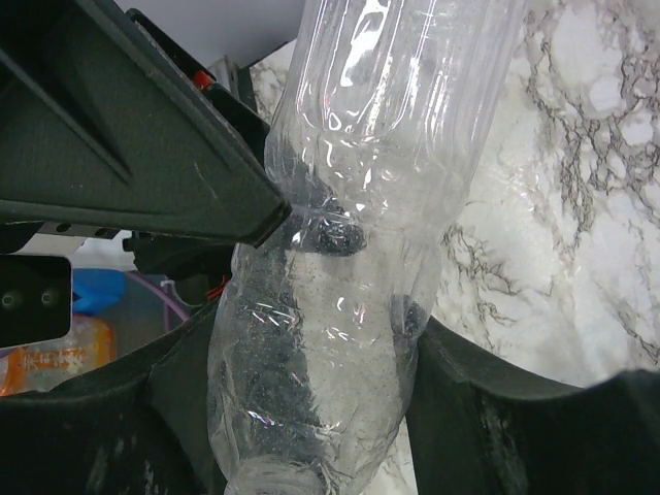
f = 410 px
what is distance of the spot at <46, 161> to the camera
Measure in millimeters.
92 mm
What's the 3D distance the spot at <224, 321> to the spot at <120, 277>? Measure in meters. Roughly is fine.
0.56 m
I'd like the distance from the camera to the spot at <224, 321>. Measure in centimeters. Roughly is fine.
10 cm
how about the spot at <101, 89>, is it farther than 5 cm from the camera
yes
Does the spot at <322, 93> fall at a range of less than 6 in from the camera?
yes
